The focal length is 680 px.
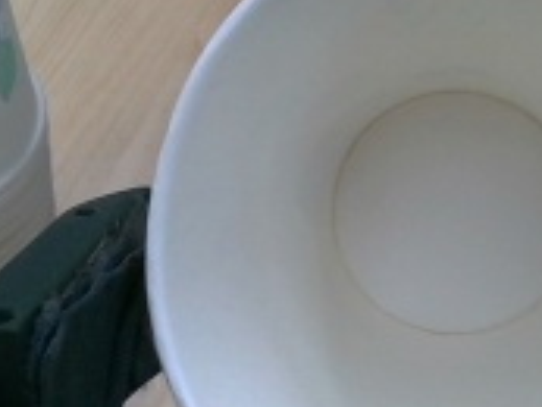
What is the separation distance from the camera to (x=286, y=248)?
0.099 m

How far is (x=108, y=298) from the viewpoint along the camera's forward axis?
0.080m

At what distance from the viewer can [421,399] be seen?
0.095 meters

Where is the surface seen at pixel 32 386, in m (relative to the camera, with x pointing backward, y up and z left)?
(-0.069, -0.018, 0.023)

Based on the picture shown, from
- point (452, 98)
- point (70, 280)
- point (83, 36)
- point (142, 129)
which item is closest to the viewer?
point (70, 280)

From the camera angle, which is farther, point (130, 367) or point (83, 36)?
point (83, 36)

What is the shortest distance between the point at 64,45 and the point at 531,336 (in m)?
0.290

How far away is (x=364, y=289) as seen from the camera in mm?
117

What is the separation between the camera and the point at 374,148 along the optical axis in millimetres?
110

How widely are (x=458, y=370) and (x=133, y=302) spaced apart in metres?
0.049

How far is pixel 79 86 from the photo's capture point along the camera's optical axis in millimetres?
323

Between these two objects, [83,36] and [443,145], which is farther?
[83,36]

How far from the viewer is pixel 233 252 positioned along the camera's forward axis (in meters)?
0.089

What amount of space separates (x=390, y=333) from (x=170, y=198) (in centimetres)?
4.9

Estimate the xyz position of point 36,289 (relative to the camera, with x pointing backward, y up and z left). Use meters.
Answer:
(-0.074, -0.009, 0.024)

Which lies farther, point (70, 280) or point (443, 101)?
point (443, 101)

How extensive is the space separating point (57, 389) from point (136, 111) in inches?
10.17

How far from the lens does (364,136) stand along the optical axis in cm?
10.9

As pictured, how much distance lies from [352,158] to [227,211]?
0.032 m

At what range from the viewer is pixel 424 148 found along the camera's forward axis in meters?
0.109

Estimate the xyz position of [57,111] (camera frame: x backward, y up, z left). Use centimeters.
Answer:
(-31.1, 4.0, 9.2)

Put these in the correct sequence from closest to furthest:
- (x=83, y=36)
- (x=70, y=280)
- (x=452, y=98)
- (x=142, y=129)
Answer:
(x=70, y=280), (x=452, y=98), (x=142, y=129), (x=83, y=36)
